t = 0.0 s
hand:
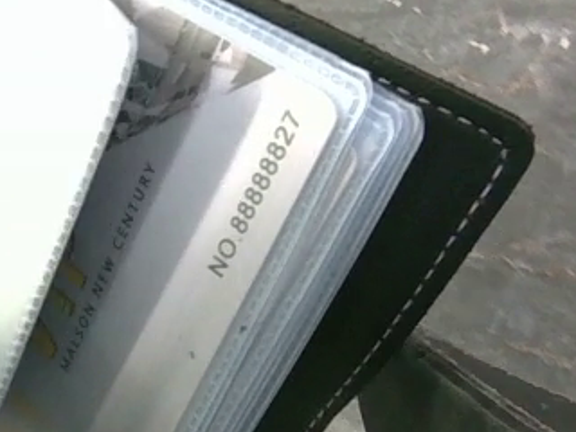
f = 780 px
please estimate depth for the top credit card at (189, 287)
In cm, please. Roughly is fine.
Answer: 10
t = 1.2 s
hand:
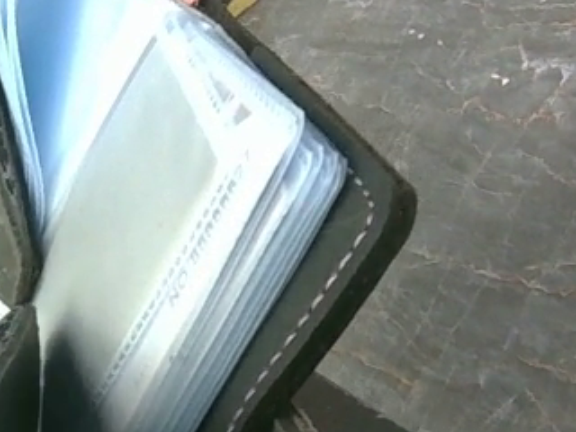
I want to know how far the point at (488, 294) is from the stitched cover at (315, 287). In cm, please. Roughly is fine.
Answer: 20
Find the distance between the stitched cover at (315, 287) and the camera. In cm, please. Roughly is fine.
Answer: 10
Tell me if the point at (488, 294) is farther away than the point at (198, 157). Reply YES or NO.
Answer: YES
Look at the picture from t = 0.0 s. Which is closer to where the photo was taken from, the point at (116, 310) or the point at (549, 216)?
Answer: point at (116, 310)
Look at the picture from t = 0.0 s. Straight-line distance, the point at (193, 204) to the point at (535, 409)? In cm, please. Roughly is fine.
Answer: 5
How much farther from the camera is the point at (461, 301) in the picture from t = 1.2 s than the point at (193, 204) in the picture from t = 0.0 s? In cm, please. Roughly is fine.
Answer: 19
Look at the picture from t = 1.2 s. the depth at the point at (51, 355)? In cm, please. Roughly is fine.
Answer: 14
